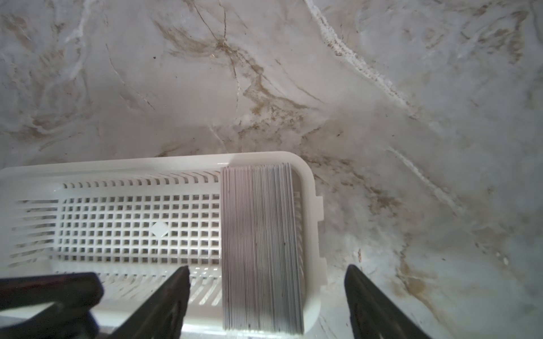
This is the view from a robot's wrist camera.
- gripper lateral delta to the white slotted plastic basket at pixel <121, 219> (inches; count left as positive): +5.5
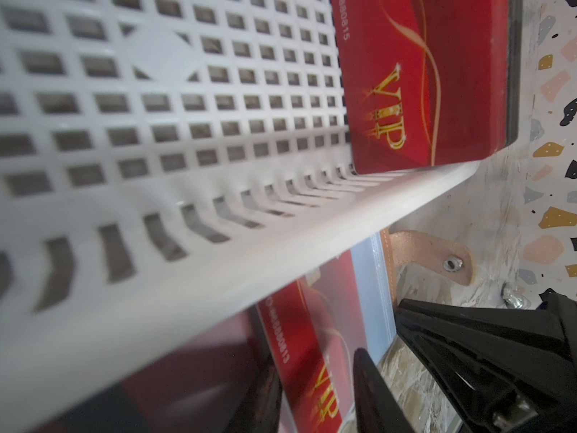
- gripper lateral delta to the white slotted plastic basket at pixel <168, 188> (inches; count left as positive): +1.7
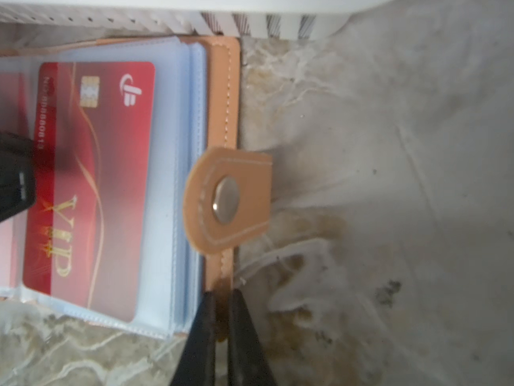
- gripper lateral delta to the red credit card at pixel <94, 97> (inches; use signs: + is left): +1.9
